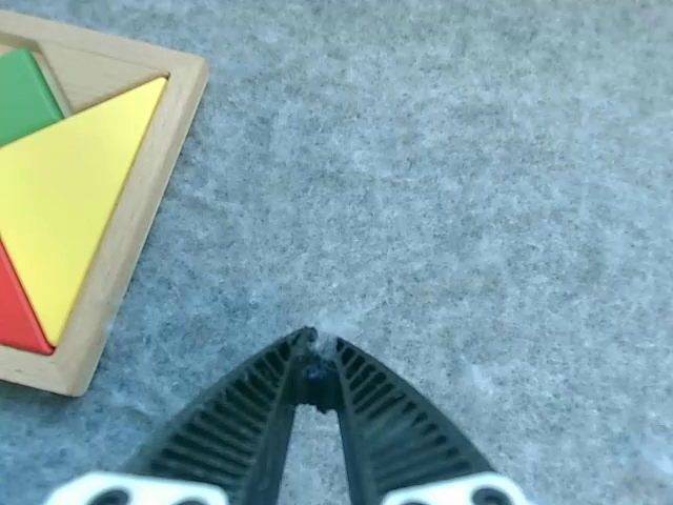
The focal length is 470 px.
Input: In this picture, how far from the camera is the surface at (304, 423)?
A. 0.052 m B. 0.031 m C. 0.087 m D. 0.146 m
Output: D
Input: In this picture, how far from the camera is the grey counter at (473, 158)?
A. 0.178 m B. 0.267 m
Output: A
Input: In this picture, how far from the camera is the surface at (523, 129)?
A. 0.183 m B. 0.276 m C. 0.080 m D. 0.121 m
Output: A
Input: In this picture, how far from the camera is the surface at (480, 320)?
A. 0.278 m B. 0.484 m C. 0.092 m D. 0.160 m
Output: D
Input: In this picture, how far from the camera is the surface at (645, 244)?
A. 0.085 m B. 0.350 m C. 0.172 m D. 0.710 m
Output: C
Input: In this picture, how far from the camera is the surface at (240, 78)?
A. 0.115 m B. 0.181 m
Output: B
